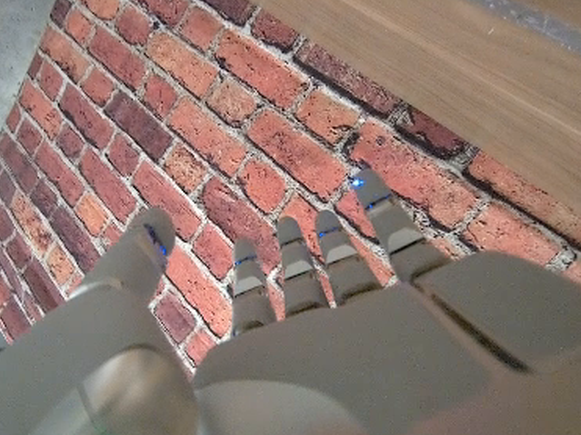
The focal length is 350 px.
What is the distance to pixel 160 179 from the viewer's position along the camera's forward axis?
62.8cm

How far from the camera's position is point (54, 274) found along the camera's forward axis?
2.287 feet

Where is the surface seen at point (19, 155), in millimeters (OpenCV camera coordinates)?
(-663, -140, 762)

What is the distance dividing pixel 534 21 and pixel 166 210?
0.542m

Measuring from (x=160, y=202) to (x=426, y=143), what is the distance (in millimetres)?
444

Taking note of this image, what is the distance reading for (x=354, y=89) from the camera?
21.29 inches

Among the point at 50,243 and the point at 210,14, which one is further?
the point at 50,243

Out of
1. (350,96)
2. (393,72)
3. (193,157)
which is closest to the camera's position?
(393,72)

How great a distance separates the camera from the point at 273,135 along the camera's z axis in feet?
1.863

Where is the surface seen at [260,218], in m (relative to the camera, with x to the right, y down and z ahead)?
(-0.051, 0.002, 0.561)

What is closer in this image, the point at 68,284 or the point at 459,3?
the point at 459,3

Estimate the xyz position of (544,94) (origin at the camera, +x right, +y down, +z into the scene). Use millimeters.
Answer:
(187, -85, 299)

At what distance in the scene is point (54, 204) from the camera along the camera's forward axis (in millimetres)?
713

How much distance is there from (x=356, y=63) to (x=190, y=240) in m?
0.367

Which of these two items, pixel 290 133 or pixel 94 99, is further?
pixel 94 99

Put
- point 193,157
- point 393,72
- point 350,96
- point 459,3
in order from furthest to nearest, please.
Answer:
point 193,157 → point 350,96 → point 393,72 → point 459,3

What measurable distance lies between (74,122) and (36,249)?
0.281m

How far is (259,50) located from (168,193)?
27.8 centimetres

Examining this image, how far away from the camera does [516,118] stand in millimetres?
359

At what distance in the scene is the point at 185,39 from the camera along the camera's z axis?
0.638 m

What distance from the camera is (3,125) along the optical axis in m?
0.797

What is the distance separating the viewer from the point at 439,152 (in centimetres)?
50.0

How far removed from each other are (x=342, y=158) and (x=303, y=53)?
0.566 ft
